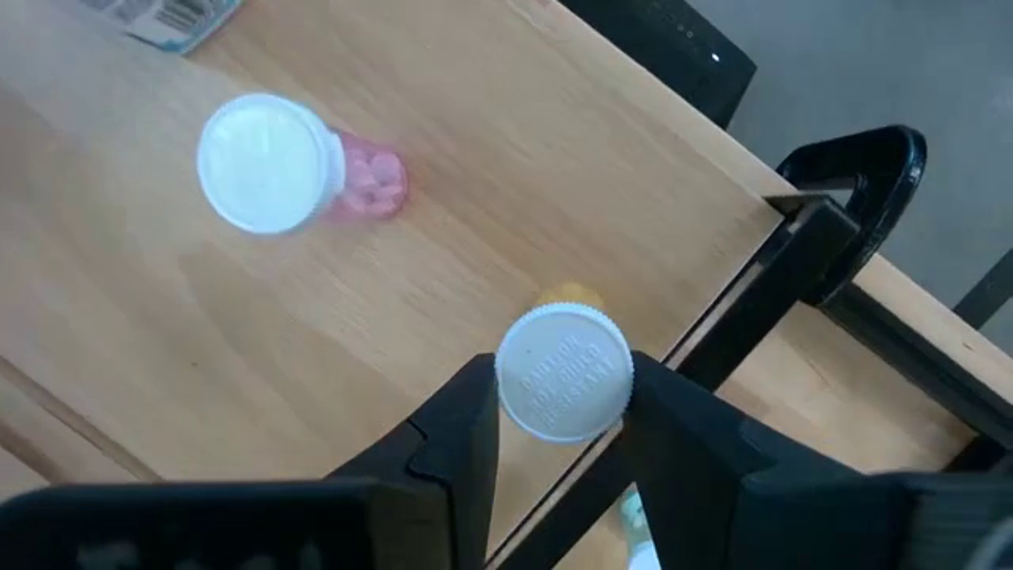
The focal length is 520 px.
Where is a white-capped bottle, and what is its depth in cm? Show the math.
Location: (565, 372)
Opposite edges: (525, 312), (602, 432)
Apparent size = √((602 - 525)² + (432 - 312)²) = 143 px
Actual size ≈ 2.7 cm
Depth = focal length · actual size / apparent size = 520 · 2.7 / 143 = 9.8 cm
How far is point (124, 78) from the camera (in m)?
0.162
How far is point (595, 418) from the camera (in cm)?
9.8
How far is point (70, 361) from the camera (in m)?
0.175
